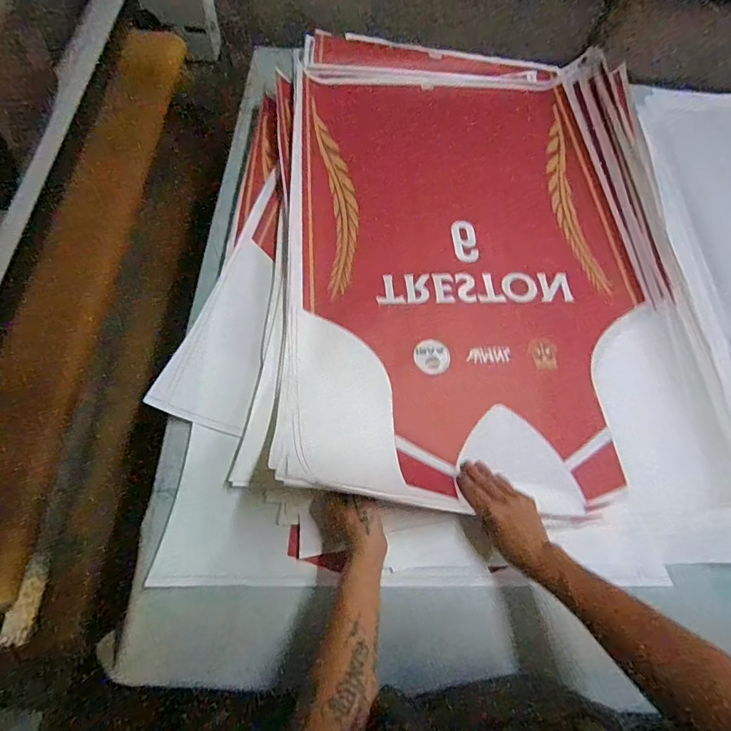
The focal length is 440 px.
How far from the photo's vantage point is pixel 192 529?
0.57 m

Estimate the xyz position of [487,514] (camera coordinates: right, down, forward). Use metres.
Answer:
(0.150, 0.186, 0.558)

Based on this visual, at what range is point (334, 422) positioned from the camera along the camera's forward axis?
2.051 ft

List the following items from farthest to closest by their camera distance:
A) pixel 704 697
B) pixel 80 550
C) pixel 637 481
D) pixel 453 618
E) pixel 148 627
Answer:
1. pixel 80 550
2. pixel 637 481
3. pixel 453 618
4. pixel 148 627
5. pixel 704 697

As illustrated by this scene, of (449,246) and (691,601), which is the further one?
(449,246)

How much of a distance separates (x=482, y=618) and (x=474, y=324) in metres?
0.43

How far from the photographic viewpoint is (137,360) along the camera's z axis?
0.93 m

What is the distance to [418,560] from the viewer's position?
59.6 cm

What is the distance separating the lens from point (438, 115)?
3.232 ft

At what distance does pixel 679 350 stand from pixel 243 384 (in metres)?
0.69

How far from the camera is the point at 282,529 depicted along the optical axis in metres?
0.58

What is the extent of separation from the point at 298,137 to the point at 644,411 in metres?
0.77

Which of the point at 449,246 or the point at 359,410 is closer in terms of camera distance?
the point at 359,410

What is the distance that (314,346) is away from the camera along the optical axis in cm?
68.4

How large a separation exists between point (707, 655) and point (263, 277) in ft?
2.36

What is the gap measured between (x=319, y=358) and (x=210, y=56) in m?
0.93

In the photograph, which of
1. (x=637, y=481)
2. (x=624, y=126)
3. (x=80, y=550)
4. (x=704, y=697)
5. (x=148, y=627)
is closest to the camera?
(x=704, y=697)

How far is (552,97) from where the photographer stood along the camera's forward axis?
3.221 feet

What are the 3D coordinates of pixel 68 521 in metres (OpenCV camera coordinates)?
(-0.533, 0.279, 0.759)

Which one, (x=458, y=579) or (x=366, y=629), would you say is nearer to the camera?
(x=366, y=629)

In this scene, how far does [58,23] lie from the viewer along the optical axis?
2.185ft

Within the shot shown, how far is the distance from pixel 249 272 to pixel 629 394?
64.3 centimetres

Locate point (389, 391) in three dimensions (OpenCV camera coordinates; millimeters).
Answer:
(35, 39, 677)
